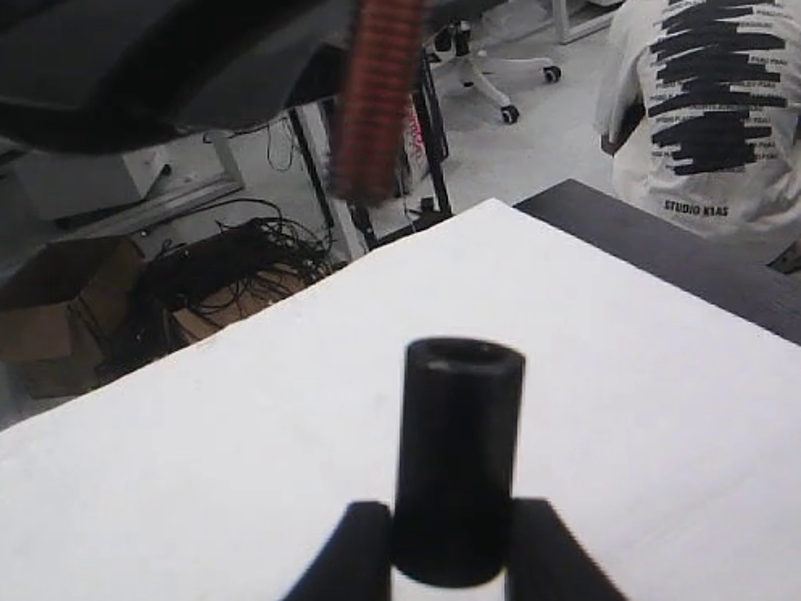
Input: Find the distance between the black sleeve @ (460, 460) and the held bolt @ (377, 87). Answer in cm. Roughly is fine.
Output: 5 cm
Input: Tell me the actual length of the black sleeve. Answer in cm. Roughly is fine.
Output: 4 cm
Input: Is the breadth of the black sleeve smaller than 4 cm?
Output: yep
